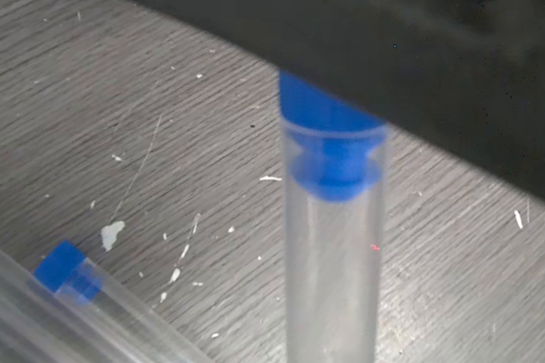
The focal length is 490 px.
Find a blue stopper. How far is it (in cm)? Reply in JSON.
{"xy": [58, 275], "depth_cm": 17.5}
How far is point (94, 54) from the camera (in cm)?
19.7
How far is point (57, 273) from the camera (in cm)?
17.4
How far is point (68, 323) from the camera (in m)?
0.179
